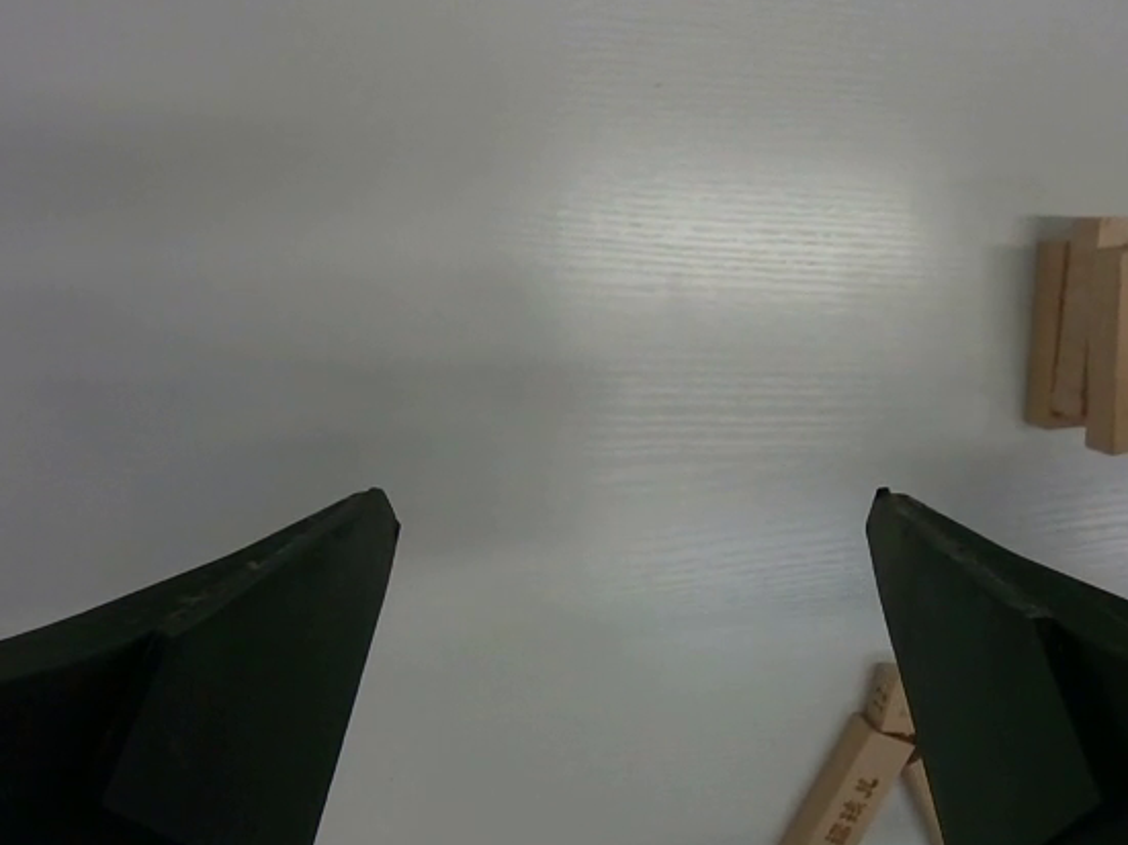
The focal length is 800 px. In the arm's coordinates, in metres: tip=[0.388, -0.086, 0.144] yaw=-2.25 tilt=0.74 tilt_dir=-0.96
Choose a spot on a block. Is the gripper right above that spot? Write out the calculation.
Block: pixel (866, 762)
Spot straight below the gripper: (544, 403)
Error right in the image ≈ 0.128 m
Error up in the image ≈ -0.156 m
Image right, in the arm's axes = (cos(yaw), sin(yaw)) = (cos(-2.25), sin(-2.25)) = (-0.628, -0.778)
Image up, in the arm's axes = (-sin(yaw), cos(yaw)) = (0.778, -0.628)
Move = error right × image right + error up × image up = 0.128 × (-0.628, -0.778) + (-0.156) × (0.778, -0.628) = (-0.202, -0.002) m
Goal = tip + move = (0.388, -0.086) + (-0.202, -0.002) = (0.186, -0.088) m
Length of the move = √((-0.202)² + (-0.002)²) = 0.202 m
Lined up (within 0.02 m)? 0.202 ≥ 0.02, so no
